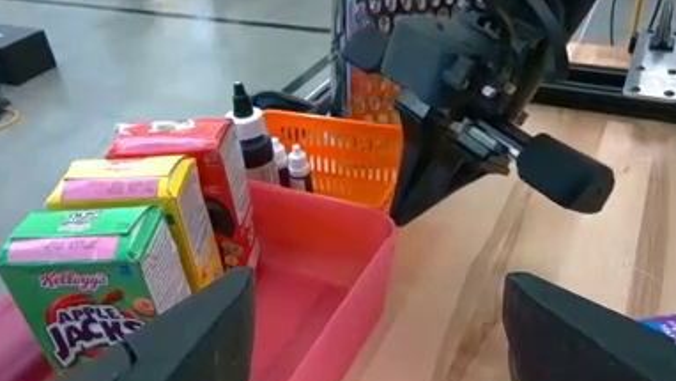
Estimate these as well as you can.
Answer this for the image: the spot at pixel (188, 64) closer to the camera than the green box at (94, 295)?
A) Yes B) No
B)
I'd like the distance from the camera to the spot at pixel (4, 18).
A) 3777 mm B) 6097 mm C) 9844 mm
A)
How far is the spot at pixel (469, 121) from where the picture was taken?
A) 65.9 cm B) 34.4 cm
B)
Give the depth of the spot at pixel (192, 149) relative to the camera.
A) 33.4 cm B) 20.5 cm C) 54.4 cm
A)
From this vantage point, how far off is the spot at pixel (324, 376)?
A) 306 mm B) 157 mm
A)
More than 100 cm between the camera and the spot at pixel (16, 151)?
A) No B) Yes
B)
